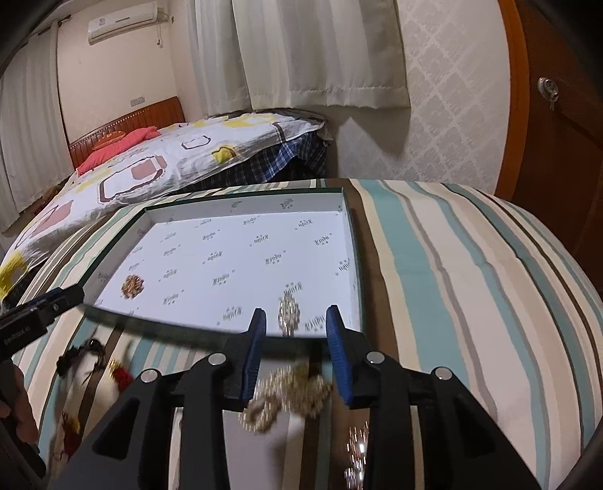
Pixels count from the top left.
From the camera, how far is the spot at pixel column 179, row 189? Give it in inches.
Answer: That's 25.1 in.
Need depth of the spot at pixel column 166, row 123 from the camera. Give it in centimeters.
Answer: 197.5 cm or so.
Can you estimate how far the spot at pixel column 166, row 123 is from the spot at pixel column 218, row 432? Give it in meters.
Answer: About 2.859 m apart.
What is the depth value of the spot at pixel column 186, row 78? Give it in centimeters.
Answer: Approximately 166.5 cm.
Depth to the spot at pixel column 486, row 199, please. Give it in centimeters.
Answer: That's 33.3 cm.
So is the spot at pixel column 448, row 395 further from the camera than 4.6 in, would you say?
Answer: nope
